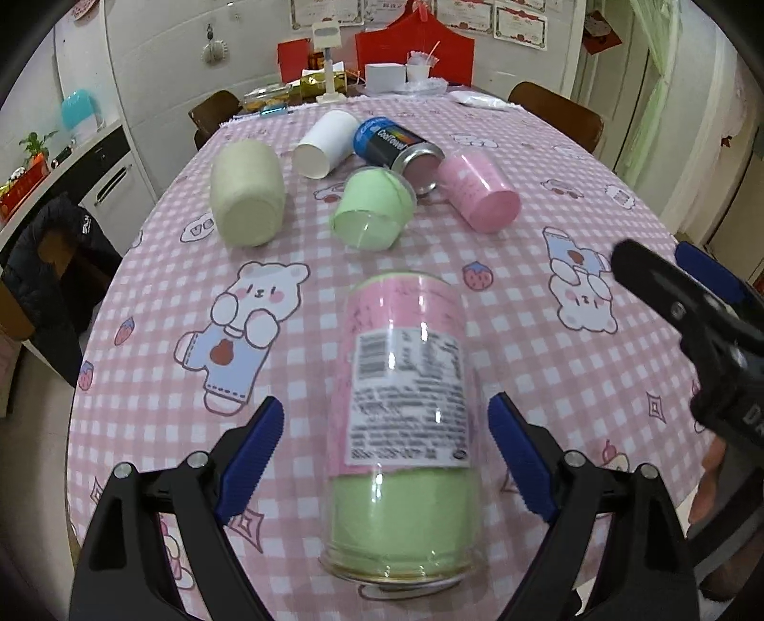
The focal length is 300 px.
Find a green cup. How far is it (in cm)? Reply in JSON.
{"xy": [375, 210], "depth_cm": 20.4}
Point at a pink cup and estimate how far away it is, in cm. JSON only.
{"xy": [480, 189], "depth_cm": 22.5}
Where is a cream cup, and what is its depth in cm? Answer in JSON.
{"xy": [246, 194], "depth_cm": 20.4}
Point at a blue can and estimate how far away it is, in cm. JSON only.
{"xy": [397, 148], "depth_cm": 24.9}
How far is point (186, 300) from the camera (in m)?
0.22
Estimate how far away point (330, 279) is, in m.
0.23
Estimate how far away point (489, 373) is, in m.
0.18
